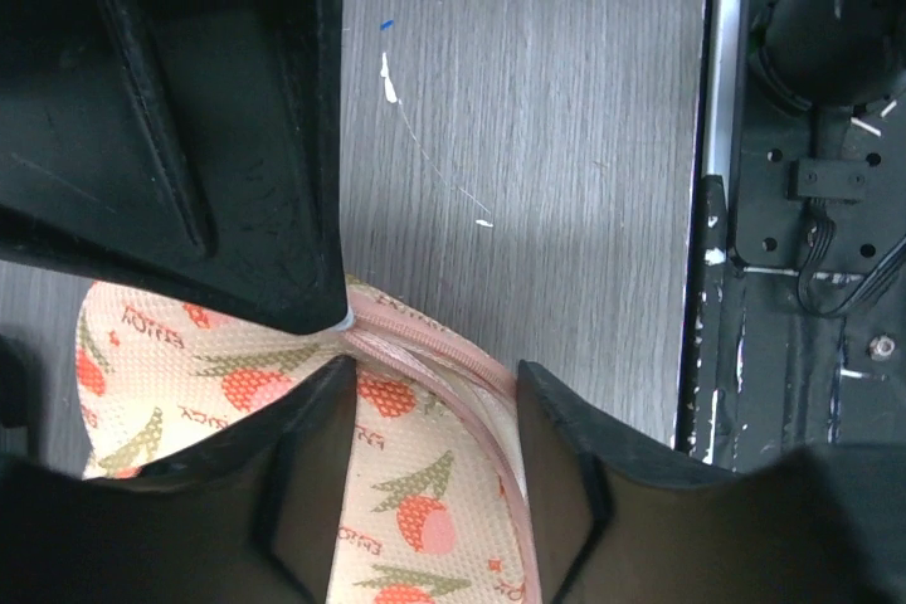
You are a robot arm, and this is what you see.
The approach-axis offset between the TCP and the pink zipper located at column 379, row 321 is 6 mm.
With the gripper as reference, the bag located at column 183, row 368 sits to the left.
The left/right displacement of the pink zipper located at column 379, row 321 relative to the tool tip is 14 mm left.
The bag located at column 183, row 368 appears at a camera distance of 155 mm.
